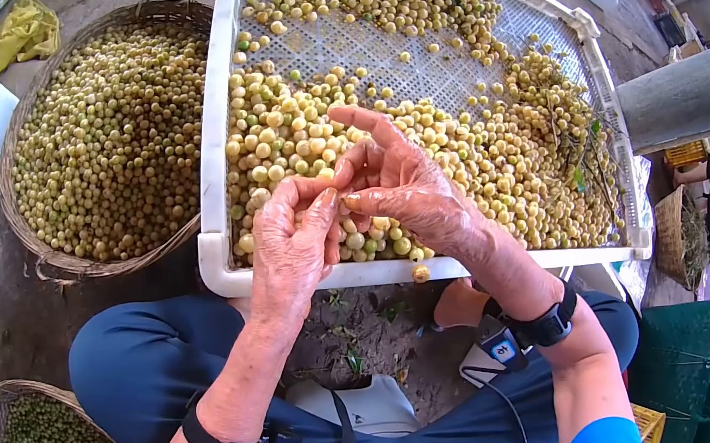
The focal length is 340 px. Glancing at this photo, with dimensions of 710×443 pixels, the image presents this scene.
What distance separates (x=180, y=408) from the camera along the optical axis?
0.727 ft

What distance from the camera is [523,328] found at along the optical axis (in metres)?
0.268

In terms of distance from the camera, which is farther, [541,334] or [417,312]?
[417,312]

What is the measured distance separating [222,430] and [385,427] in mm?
344

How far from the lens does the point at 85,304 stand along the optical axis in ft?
1.733

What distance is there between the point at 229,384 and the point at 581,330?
30.7cm

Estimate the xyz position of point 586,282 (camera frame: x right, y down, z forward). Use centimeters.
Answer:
(62.8, 13.7, 73.4)

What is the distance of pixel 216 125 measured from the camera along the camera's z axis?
32.5 centimetres

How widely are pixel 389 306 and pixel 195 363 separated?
0.506 metres

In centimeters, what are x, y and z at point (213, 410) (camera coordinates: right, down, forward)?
(-10.3, 13.6, 20.0)

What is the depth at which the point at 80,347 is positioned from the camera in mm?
206

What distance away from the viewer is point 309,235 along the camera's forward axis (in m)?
0.228

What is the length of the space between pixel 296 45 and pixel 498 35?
0.389 m

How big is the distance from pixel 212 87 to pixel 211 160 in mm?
92

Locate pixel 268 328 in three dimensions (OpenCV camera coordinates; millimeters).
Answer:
(-58, 71, 211)

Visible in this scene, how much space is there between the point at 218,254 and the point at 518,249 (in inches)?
10.22

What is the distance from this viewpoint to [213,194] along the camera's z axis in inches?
12.39

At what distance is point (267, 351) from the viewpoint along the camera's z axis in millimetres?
210

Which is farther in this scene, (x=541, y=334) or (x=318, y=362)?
(x=318, y=362)

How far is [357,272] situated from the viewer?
343 mm
